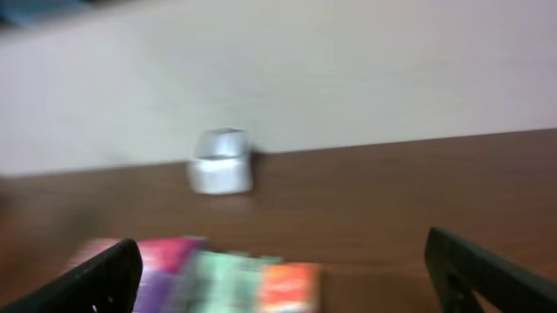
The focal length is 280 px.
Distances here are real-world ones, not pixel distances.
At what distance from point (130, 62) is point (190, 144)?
0.716ft

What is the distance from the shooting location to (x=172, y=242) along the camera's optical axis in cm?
32.6

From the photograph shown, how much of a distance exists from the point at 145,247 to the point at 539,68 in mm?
697

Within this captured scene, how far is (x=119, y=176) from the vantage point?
2.158ft

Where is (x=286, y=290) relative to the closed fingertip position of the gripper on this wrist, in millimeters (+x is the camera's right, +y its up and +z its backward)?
(11, -96, -177)

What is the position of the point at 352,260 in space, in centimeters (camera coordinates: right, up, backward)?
(9.0, -12.2, -32.8)

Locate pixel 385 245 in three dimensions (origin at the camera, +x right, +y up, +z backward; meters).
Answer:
(0.133, -0.109, -0.340)

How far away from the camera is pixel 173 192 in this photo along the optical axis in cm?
54.9

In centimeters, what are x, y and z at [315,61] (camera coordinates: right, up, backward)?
(7.7, 18.4, -55.2)

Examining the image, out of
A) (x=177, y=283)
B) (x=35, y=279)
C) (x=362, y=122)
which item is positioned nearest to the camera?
(x=177, y=283)

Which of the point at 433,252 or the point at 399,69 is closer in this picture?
the point at 433,252

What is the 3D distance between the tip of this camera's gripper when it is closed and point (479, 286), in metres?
0.057

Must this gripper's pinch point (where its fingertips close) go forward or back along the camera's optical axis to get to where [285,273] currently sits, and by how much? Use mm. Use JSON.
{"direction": "forward", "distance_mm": 195}

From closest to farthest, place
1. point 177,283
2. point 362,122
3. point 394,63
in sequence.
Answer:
point 177,283 → point 394,63 → point 362,122

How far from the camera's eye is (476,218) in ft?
1.164

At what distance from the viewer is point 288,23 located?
53.2 cm

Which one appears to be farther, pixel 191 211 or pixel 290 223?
pixel 191 211

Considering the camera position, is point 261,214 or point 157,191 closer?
point 261,214

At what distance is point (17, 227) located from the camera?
0.519m

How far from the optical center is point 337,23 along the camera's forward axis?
52.0cm

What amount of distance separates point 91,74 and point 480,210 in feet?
2.556

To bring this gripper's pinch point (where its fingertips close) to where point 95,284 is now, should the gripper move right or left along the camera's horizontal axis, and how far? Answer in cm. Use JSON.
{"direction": "left", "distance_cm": 4.5}

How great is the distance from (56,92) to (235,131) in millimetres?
476

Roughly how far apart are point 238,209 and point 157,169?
30.5 centimetres

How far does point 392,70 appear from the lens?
21.21 inches

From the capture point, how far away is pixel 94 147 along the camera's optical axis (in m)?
0.719

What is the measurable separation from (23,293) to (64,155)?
0.481 m
